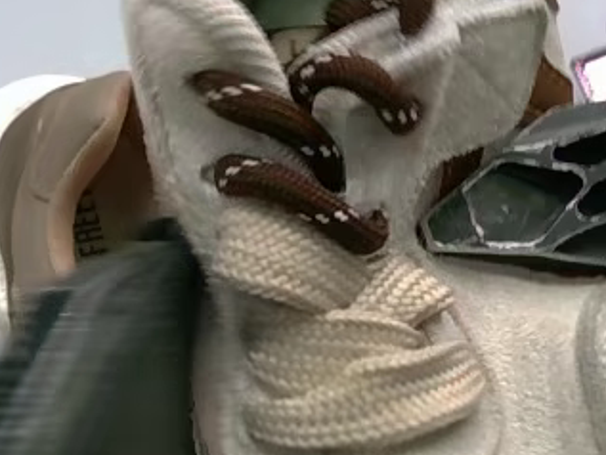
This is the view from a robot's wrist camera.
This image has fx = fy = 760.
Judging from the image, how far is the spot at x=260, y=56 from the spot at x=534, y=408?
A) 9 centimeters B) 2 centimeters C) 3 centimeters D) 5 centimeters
D)
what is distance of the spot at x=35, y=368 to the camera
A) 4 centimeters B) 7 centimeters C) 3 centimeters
B)
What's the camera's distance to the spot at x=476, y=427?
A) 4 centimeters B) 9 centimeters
B)
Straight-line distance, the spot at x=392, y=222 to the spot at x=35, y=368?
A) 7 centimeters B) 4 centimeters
B)
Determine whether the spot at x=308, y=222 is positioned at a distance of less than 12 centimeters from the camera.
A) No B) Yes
B)
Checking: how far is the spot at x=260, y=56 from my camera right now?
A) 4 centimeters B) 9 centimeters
B)
